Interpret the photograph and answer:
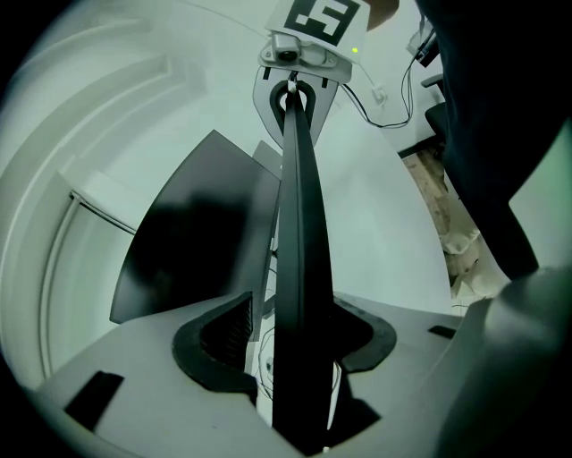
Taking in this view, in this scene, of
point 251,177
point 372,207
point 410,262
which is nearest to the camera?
point 410,262

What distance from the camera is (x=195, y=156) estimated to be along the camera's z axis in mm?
327

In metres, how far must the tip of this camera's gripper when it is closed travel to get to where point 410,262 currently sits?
0.29

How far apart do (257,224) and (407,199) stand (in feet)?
1.44

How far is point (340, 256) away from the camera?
0.36 metres

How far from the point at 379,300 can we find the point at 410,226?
18.6 cm

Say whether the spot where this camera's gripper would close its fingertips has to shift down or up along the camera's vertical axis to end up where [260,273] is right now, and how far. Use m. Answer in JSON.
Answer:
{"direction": "down", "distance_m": 0.082}

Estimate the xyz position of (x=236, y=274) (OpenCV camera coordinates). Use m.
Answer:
(-0.135, 0.123, 0.337)

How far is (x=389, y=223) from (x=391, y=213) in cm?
2.9

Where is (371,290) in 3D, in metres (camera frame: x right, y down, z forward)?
(0.194, 0.144, 0.266)

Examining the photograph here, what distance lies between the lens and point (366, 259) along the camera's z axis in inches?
12.00

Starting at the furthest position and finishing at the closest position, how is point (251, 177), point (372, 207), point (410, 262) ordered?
point (251, 177) → point (372, 207) → point (410, 262)

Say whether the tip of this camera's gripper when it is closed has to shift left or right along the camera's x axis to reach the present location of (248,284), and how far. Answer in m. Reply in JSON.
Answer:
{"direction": "left", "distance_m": 0.116}

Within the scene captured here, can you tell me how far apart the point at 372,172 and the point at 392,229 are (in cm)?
21.2

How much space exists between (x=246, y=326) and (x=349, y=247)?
33.2 centimetres

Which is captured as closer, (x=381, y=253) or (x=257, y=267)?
(x=381, y=253)

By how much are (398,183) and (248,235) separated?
46.3 cm

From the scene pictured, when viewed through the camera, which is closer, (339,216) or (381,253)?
(381,253)

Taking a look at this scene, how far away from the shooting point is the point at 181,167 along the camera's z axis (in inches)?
11.57

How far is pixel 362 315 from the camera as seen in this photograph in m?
0.06

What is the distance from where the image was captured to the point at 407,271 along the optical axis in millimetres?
227

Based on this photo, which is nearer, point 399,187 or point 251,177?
point 399,187

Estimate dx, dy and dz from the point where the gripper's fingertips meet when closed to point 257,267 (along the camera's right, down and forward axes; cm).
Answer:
(-9.5, 6.5, 27.7)

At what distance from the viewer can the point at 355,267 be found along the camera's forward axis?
1.047ft

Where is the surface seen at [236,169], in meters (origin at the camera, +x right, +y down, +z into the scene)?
(-0.176, -0.203, 0.430)

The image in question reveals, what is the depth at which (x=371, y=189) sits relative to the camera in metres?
0.37

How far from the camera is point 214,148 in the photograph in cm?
38.0
